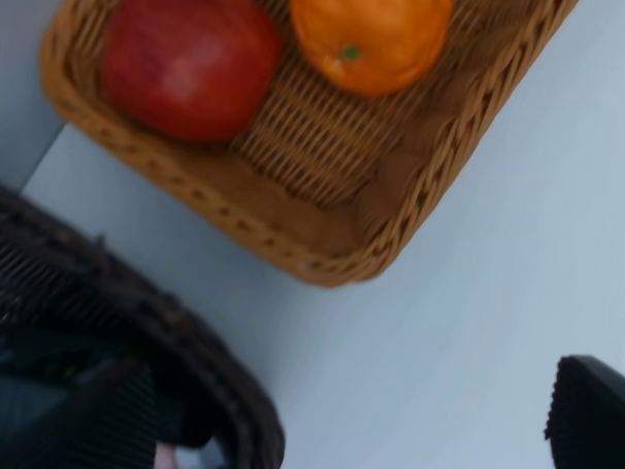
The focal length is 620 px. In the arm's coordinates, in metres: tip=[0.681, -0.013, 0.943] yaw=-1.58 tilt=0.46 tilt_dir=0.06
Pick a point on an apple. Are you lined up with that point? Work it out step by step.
Apple: pixel (192, 58)
Spot straight below the gripper: (355, 302)
Error right in the image ≈ -0.067 m
Error up in the image ≈ 0.107 m
Image right, in the arm's axes = (cos(yaw), sin(yaw)) = (cos(-1.58), sin(-1.58)) = (-0.009, -1.000)
Image up, in the arm's axes = (-sin(yaw), cos(yaw)) = (1.000, -0.009)
Move = error right × image right + error up × image up = -0.067 × (-0.009, -1.000) + 0.107 × (1.000, -0.009) = (0.108, 0.066) m
New position = tip + move = (0.681, -0.013) + (0.108, 0.066) = (0.789, 0.053) m
Distance to move = √(0.108² + 0.066²) = 0.127 m
Lined up (within 0.02 m)? 0.127 ≥ 0.02, so no
